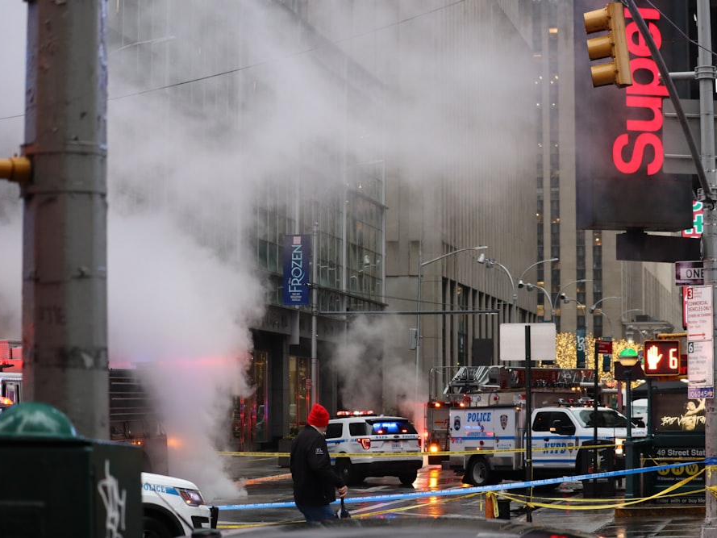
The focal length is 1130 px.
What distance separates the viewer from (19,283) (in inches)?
843

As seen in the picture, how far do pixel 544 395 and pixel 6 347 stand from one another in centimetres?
1194

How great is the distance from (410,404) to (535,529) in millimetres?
43009

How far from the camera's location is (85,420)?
3.46 metres

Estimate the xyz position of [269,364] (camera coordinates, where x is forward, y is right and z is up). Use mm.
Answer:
(40606, -3197, -3431)

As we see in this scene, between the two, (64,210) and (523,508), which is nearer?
(64,210)

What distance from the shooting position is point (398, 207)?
54886mm

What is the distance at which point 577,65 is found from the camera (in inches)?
576

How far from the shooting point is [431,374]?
34.0 meters

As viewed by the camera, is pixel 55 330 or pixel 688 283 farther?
pixel 688 283

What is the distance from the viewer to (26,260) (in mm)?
3552

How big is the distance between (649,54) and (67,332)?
11460 millimetres

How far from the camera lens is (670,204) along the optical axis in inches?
533

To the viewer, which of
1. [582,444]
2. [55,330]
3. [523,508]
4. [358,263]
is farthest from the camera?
[358,263]

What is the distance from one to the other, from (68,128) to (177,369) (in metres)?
15.7

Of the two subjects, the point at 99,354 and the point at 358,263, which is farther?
the point at 358,263

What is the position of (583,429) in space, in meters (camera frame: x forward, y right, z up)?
(21.95, 4.40, -3.14)

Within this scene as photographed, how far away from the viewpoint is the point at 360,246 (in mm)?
47347

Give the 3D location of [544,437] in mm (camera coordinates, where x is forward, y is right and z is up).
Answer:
(22128, 3655, -3321)

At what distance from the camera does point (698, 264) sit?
481 inches

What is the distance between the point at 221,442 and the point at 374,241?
28.0m

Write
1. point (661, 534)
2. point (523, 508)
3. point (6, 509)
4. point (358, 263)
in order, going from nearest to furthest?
1. point (6, 509)
2. point (661, 534)
3. point (523, 508)
4. point (358, 263)

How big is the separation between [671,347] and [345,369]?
34.9 meters
